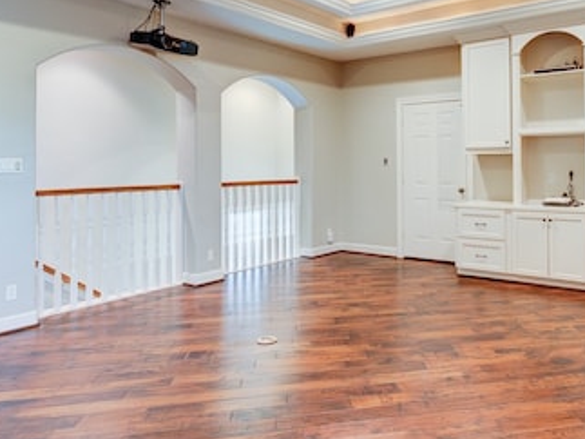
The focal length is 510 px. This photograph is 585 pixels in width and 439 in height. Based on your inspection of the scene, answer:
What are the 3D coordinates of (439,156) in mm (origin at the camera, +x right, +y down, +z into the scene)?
(1880, -794, 6196)

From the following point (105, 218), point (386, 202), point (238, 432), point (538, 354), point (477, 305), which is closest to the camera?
point (238, 432)

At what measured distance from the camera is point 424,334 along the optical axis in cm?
375

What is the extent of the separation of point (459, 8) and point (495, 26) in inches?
17.6

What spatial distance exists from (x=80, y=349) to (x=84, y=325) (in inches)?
22.8

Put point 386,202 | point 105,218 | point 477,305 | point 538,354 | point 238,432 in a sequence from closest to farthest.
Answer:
point 238,432, point 538,354, point 477,305, point 105,218, point 386,202

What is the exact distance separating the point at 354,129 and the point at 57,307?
407 centimetres

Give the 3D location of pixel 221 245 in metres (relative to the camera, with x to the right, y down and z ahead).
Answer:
(-0.71, 0.26, 5.92)

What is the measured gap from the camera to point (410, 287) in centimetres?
512

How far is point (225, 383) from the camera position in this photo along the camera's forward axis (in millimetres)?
3192

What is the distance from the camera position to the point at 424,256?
6.46 metres

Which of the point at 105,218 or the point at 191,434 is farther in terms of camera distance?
the point at 105,218

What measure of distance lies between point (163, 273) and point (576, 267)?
416 cm

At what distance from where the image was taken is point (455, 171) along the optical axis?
609cm

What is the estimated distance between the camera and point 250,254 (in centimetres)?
646

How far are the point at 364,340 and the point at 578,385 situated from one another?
4.81ft

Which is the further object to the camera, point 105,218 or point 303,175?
point 303,175

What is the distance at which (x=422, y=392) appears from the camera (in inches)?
112

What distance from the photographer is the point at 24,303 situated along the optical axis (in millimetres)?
4540

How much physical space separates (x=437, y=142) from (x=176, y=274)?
11.1 ft

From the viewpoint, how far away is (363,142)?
7.00 meters

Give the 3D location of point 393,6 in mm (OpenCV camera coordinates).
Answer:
(1127, -2364, 5328)

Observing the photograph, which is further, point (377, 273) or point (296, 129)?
point (296, 129)
